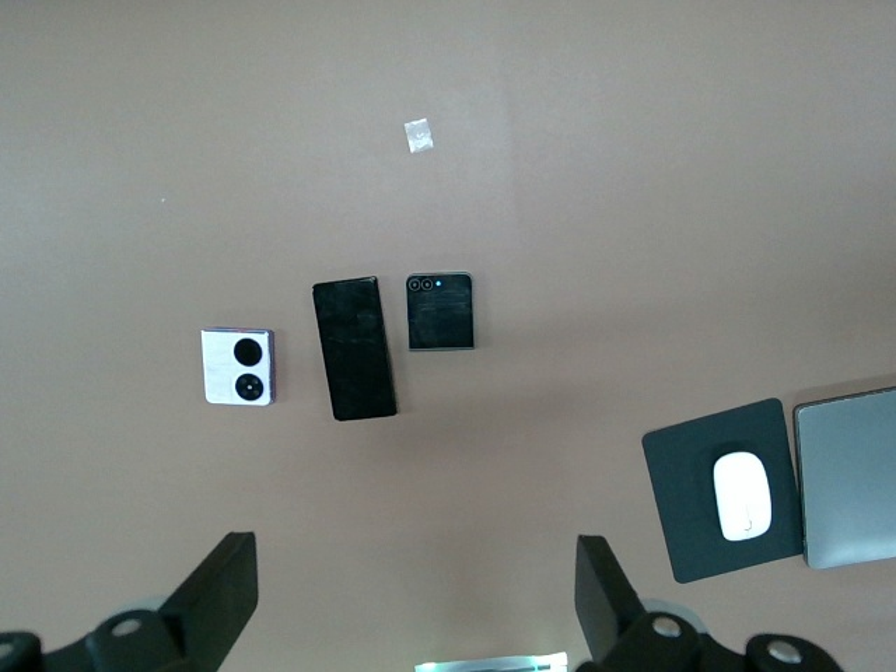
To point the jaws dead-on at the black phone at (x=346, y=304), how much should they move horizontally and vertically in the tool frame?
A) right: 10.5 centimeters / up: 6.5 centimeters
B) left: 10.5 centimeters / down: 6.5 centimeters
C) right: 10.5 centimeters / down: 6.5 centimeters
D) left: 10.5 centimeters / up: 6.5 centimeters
D) left: 10.5 centimeters / up: 6.5 centimeters
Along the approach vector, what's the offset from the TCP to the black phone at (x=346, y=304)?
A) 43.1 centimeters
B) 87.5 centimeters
A) 43.1 centimeters
